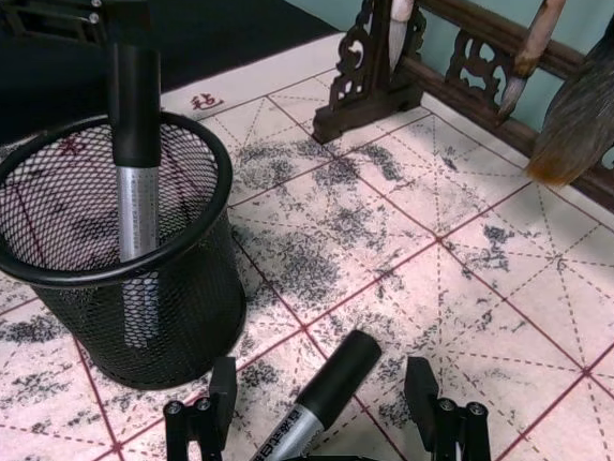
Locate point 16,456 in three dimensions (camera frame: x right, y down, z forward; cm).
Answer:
(-12.1, 9.4, 17.1)

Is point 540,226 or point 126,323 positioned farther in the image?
point 540,226

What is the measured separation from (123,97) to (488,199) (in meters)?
0.22

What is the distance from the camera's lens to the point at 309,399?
0.576 ft

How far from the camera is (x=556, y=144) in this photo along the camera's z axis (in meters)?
0.18

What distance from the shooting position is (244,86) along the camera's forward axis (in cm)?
36.5

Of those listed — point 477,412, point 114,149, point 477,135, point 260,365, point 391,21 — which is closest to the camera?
point 477,412

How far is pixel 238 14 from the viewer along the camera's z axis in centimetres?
45.8

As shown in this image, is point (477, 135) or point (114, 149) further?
point (477, 135)

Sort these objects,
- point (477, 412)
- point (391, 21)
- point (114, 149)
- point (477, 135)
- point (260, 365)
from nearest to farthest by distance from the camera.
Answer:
1. point (477, 412)
2. point (114, 149)
3. point (260, 365)
4. point (391, 21)
5. point (477, 135)

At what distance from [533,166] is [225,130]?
21.5 cm

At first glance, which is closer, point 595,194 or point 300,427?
point 300,427

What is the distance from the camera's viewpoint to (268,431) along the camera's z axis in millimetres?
181

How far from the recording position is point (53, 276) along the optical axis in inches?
4.67

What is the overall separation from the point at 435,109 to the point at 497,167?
3.05 inches

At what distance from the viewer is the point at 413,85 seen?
0.33m

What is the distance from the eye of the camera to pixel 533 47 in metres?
0.19

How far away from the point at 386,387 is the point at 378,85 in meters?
0.21

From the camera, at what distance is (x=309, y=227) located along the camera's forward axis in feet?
0.85

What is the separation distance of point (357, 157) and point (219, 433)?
21.9 centimetres

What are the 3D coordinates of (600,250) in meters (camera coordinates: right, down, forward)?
(0.174, 0.012, 0.250)

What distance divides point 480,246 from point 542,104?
0.13m

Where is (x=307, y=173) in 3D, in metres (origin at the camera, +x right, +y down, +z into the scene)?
(0.000, -0.039, 0.292)
